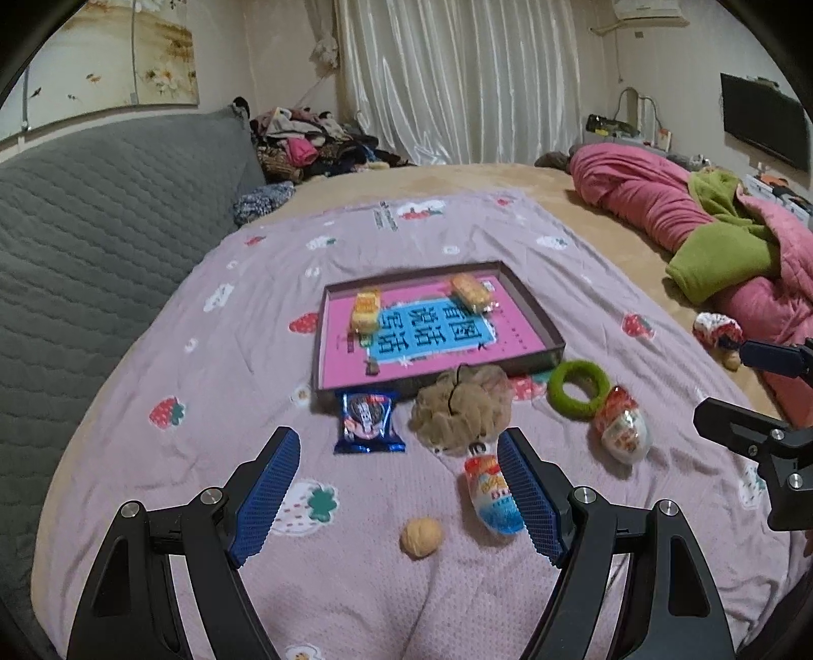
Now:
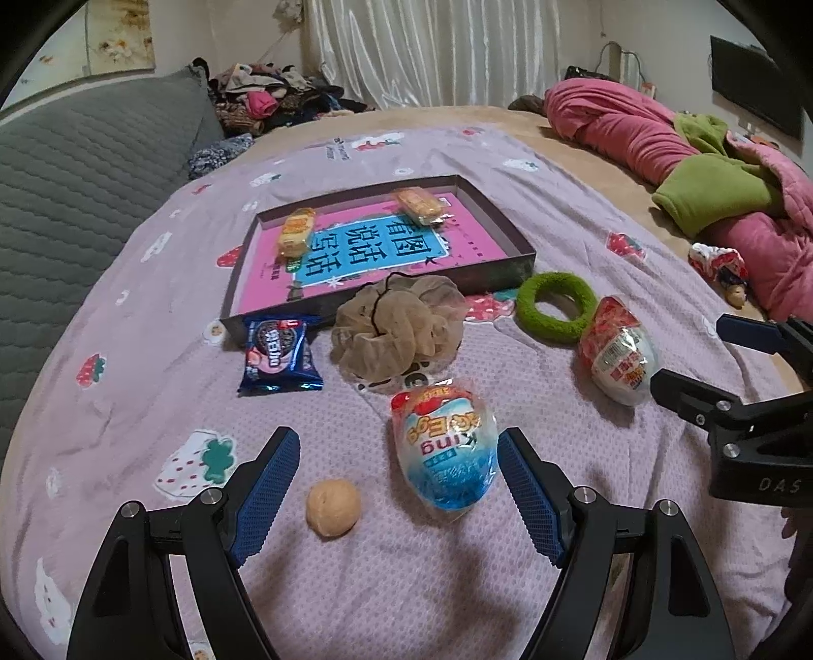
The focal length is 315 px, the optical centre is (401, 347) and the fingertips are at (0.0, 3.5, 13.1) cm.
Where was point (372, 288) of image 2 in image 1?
[448, 378]
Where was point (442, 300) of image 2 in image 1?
[495, 385]
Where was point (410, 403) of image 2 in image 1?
[482, 466]
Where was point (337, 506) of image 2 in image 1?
[429, 535]
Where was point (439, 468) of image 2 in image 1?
[503, 507]
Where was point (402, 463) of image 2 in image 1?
[475, 505]
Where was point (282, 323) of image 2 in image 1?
[370, 397]
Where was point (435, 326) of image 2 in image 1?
[494, 410]
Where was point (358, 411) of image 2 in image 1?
[436, 469]
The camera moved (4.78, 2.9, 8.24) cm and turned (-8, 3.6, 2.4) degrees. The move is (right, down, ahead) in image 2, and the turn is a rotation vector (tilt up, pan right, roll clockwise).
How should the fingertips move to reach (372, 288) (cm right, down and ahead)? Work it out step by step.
Match in image 1: (448, 378)
Lens distortion: small
With the camera's turn undone = (448, 378) rotated by (8, -3.6, -2.4) degrees = (428, 332)
Parallax in x = 428 - 372 = 56 px
Pixels from centre = 428 - 401 = 27 px
Depth = (focal length · move right - pixels from centre · move ahead) / parallax = (315 · 4.78 - 27 · 8.24) / 56 = (1505.7 - 222.48) / 56 = 1283.22 / 56 = 22.9 cm
Right of the camera = (x - centre x) · depth / focal length = (372 - 401) · 22.9 / 315 = -2.1 cm
Down from the camera = (y - centre y) · depth / focal length = (288 - 347) · 22.9 / 315 = -4.3 cm
From the fingertips = (right, down, depth) - fingertips = (-2.1, -4.3, 22.9) - (0.0, 3.5, 13.1) = (-2.1, -7.8, 9.8) cm
Between the fingers? no
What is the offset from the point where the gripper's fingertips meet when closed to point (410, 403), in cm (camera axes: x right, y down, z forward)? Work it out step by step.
Match in image 1: (482, 466)
Lens distortion: too large to triangulate
Depth ≈ 16.4 cm
Right of the camera = (x - centre x) · depth / focal length = (410 - 401) · 16.4 / 315 = 0.5 cm
Down from the camera = (y - centre y) · depth / focal length = (403 - 347) · 16.4 / 315 = 2.9 cm
From the fingertips = (right, down, depth) - fingertips = (0.5, 2.9, 16.4) - (0.0, 3.5, 13.1) = (0.5, -0.6, 3.3) cm
Between the fingers? no
